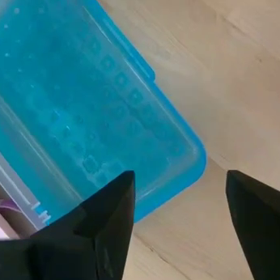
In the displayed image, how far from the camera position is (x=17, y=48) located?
0.750 ft

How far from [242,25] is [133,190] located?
0.17 meters

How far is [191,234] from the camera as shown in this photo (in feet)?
0.73

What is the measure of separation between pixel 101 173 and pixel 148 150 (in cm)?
4.6

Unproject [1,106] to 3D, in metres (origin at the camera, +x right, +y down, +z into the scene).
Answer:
(-0.122, -0.030, 0.240)

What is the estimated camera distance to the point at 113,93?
21.4cm

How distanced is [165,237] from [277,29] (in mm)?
193

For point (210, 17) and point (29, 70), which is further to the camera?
point (29, 70)

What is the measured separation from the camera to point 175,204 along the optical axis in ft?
0.73

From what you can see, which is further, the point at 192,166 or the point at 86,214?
the point at 192,166

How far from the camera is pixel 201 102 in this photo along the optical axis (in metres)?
0.21

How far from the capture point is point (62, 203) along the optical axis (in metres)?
0.22

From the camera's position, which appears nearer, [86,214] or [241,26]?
[86,214]

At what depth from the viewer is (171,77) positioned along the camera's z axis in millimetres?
214

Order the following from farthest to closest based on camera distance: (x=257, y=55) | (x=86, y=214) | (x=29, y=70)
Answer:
1. (x=29, y=70)
2. (x=257, y=55)
3. (x=86, y=214)

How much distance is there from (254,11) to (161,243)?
0.20m

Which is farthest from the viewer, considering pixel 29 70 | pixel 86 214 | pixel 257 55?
pixel 29 70

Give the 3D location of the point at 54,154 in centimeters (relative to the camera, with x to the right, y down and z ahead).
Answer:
(-7.4, 1.2, 23.4)

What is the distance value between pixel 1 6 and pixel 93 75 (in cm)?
10.3

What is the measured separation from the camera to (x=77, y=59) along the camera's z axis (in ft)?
0.71

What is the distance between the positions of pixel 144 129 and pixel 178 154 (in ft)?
0.11

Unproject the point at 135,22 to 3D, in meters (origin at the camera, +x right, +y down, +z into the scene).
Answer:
(-0.003, -0.097, 0.216)

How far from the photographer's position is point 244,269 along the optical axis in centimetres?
21.5
